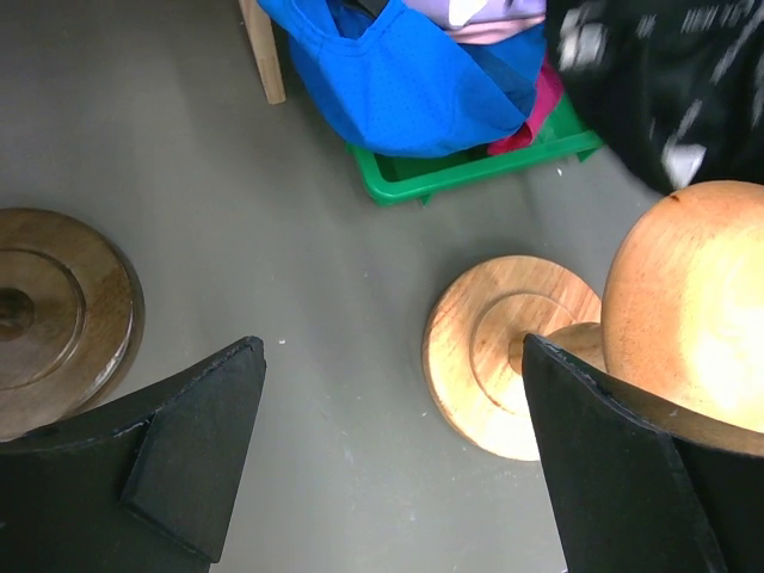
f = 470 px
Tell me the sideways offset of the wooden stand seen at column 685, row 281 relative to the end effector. 9.7 cm right
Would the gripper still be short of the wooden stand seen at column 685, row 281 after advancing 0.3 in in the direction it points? yes
